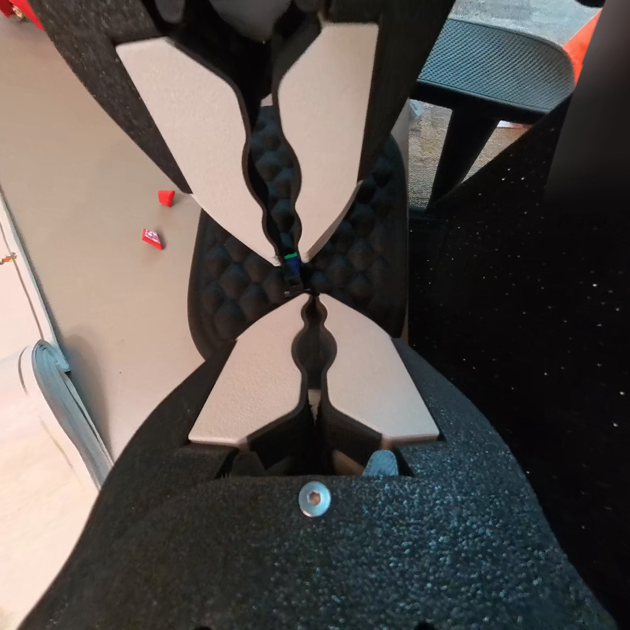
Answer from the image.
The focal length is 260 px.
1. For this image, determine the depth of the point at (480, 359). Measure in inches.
Depth: 6.1 in.
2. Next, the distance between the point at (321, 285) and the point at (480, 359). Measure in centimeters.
roughly 10.2 cm
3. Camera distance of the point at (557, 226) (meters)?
About 0.138 m.
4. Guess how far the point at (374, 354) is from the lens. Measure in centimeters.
Roughly 8.8 cm.
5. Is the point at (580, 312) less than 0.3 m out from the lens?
Yes
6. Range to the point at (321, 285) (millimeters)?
Roughly 147 mm from the viewpoint.
